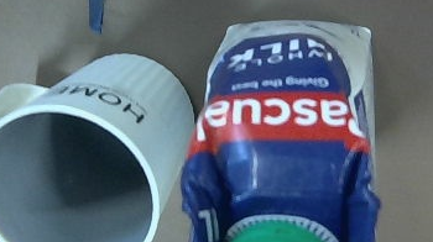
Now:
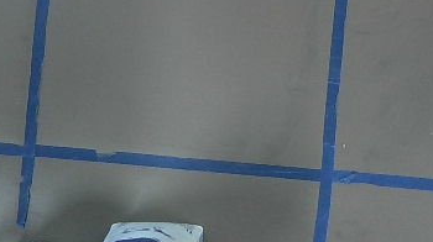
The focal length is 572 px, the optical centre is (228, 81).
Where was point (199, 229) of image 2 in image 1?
[366, 32]
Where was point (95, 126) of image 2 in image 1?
out of view
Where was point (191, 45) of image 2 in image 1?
out of view
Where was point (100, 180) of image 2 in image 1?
out of view
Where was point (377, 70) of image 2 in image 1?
out of view
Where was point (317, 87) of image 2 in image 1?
out of view
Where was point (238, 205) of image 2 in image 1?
out of view
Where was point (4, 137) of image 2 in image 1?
out of view
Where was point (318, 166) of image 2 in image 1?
out of view
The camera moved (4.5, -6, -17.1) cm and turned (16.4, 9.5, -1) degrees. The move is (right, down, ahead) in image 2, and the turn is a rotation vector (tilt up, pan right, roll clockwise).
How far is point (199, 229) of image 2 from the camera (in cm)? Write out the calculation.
Match in image 1: (366, 32)
Lens distortion: small
Without the rotation = (366, 32) rotated by (-16.4, -9.5, 1) degrees = (269, 199)
Shift in x = 269 − 199 = 70 px
Pixels from centre = 269 − 228 = 41 px
Depth = (focal length × move right − pixels from centre × move ahead) ÷ shift = (572 × 4.5 − 41 × (-17.1)) ÷ 70 = (2574 − (-701.1)) ÷ 70 = 3275.1 ÷ 70 = 46.8 cm
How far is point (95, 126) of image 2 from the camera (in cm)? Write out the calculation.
Match in image 1: out of view, so can't triangulate
Estimated depth ≈ 46.9 cm
